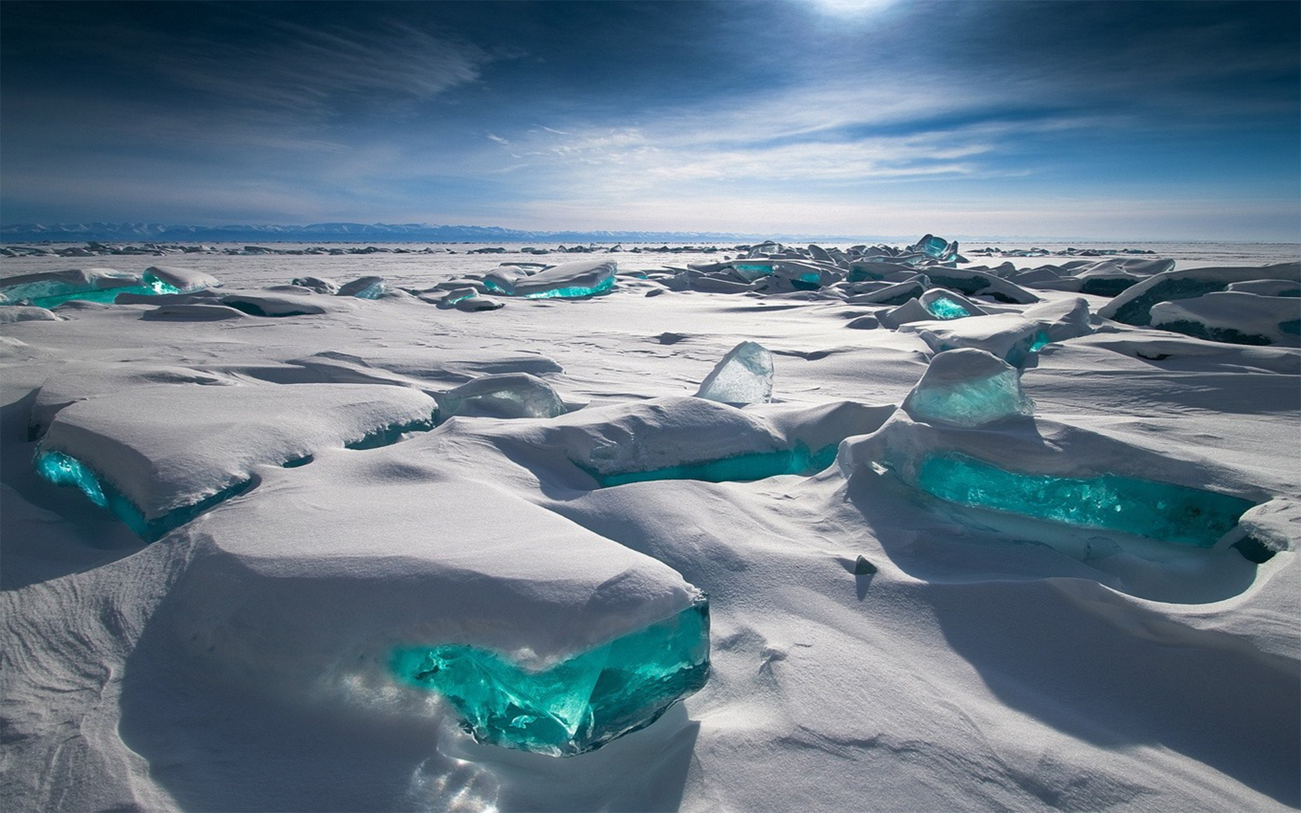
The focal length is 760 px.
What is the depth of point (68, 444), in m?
2.43
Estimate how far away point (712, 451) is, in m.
2.81
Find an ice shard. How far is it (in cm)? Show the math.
Pixel: (1087, 500)
Edge pixels: (917, 473), (1235, 520)
Size in the image = sqrt((1235 - 917)**2 + (520 - 473)**2) = 321 px
True size ~ 103.5 cm
Distance from the camera = focal length * true size / size in the image = 760 * 103.5 / 321 = 245.0 cm
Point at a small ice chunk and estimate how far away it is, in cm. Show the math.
Pixel: (968, 390)
Edge pixels: (909, 393), (1020, 388)
Size in the image = sqrt((1020 - 909)**2 + (393 - 388)**2) = 111 px
True size ~ 40.4 cm
Distance from the camera = focal length * true size / size in the image = 760 * 40.4 / 111 = 276.6 cm
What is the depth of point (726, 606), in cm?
201.1
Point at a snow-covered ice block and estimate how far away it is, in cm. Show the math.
Pixel: (436, 603)
Edge pixels: (179, 541), (705, 654)
Size in the image = sqrt((705 - 179)**2 + (654 - 541)**2) = 538 px
True size ~ 118.7 cm
Distance from the camera = focal length * true size / size in the image = 760 * 118.7 / 538 = 167.7 cm
